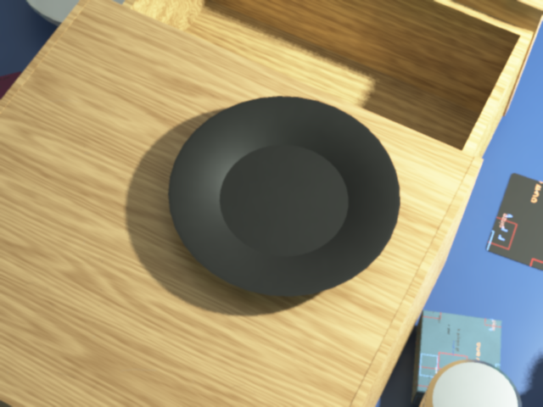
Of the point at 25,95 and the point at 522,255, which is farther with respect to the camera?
the point at 522,255

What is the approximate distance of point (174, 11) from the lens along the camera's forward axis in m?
0.977

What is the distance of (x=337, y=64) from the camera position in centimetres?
101.2

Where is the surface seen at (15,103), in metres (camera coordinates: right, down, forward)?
(-0.189, -0.074, 0.790)

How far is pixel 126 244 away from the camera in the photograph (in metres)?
0.734

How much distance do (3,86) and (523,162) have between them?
1.562 feet

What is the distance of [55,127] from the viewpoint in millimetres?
780

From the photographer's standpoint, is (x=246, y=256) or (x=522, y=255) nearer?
(x=246, y=256)

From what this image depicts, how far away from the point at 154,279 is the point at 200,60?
0.186 metres

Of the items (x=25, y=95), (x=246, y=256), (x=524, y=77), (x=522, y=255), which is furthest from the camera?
(x=524, y=77)

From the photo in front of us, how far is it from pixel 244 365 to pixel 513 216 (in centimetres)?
35.4

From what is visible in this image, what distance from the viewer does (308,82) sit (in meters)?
1.001

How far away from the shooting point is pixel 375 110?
987mm

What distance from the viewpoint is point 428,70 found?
975 millimetres

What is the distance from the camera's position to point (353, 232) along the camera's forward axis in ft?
2.403

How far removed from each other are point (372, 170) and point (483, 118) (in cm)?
13.4

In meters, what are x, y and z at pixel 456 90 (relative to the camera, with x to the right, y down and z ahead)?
(0.168, -0.103, 0.978)

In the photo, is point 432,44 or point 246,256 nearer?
point 246,256

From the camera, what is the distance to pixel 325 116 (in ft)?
2.541

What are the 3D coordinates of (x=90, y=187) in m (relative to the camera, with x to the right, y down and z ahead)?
(-0.128, -0.011, 0.755)

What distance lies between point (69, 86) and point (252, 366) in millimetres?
260

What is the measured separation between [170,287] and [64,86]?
186 millimetres

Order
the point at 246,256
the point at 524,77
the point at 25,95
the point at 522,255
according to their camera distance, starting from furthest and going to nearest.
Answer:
1. the point at 524,77
2. the point at 522,255
3. the point at 25,95
4. the point at 246,256
